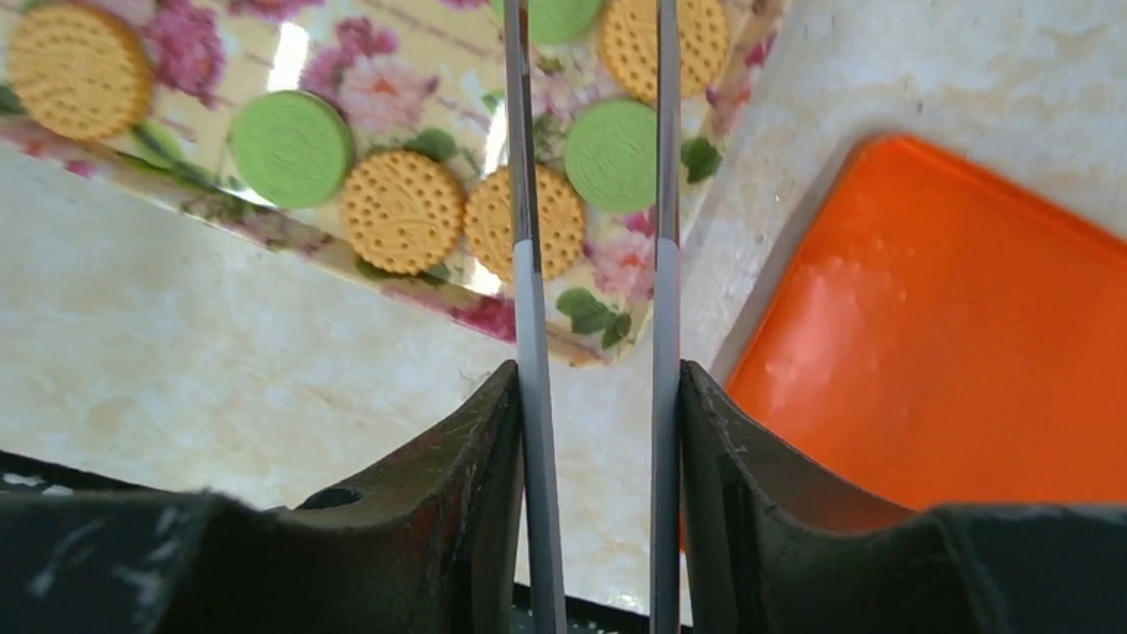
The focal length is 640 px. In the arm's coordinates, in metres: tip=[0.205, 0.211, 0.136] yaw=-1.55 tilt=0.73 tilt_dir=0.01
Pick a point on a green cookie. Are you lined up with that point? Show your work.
Green cookie: at (291, 135)
Spot straight below the gripper: (605, 293)
Gap right in the picture ≈ -0.121 m
Gap up in the picture ≈ 0.063 m
Picture right, in the arm's axes = (cos(yaw), sin(yaw)) = (cos(-1.55), sin(-1.55)) = (0.021, -1.000)
Picture up, in the arm's axes = (-sin(yaw), cos(yaw)) = (1.000, 0.021)
Move = gap right × picture right + gap up × picture up = -0.121 × (0.021, -1.000) + 0.063 × (1.000, 0.021) = (0.060, 0.122) m
Goal = tip + move = (0.205, 0.211) + (0.060, 0.122) = (0.265, 0.333) m
Distance to move = √(0.060² + 0.122²) = 0.136 m
Lined up (within 0.02 m)? 0.136 ≥ 0.02, so no
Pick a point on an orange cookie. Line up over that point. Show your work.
Orange cookie: at (79, 68)
Spot straight below the gripper: (605, 293)
Gap right in the picture ≈ -0.195 m
Gap up in the picture ≈ 0.086 m
Picture right, in the arm's axes = (cos(yaw), sin(yaw)) = (cos(-1.55), sin(-1.55)) = (0.021, -1.000)
Picture up, in the arm's axes = (-sin(yaw), cos(yaw)) = (1.000, 0.021)
Move = gap right × picture right + gap up × picture up = -0.195 × (0.021, -1.000) + 0.086 × (1.000, 0.021) = (0.082, 0.197) m
Goal = tip + move = (0.205, 0.211) + (0.082, 0.197) = (0.287, 0.408) m
Distance to move = √(0.082² + 0.197²) = 0.213 m
Lined up to begin with (within 0.02 m)? 0.213 ≥ 0.02, so no
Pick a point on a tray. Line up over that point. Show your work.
Tray: at (344, 13)
Spot straight below the gripper: (605, 293)
Gap right in the picture ≈ -0.101 m
Gap up in the picture ≈ 0.109 m
Picture right, in the arm's axes = (cos(yaw), sin(yaw)) = (cos(-1.55), sin(-1.55)) = (0.021, -1.000)
Picture up, in the arm's axes = (-sin(yaw), cos(yaw)) = (1.000, 0.021)
Move = gap right × picture right + gap up × picture up = -0.101 × (0.021, -1.000) + 0.109 × (1.000, 0.021) = (0.107, 0.103) m
Goal = tip + move = (0.205, 0.211) + (0.107, 0.103) = (0.312, 0.314) m
Distance to move = √(0.107² + 0.103²) = 0.149 m
Lined up to begin with (within 0.02 m)? 0.149 ≥ 0.02, so no
